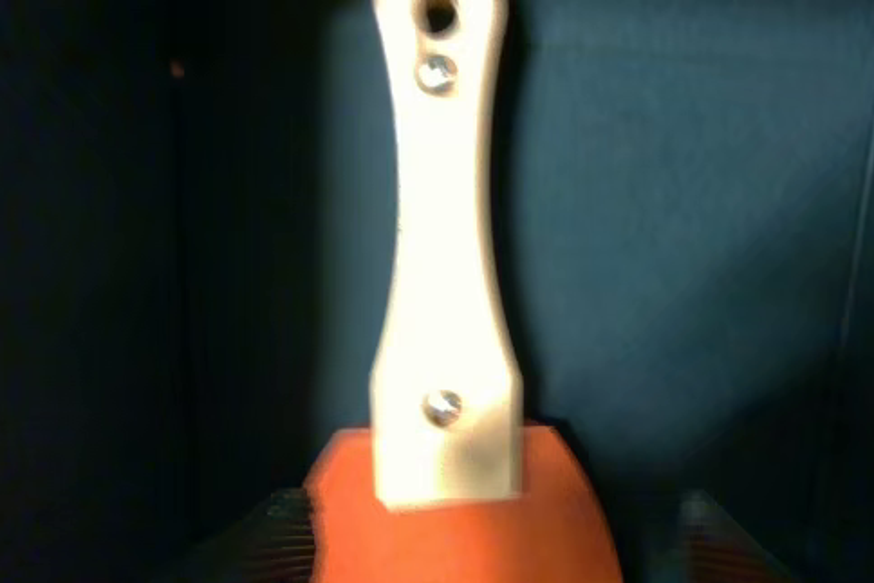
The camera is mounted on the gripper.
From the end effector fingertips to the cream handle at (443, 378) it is 5.1 centimetres.
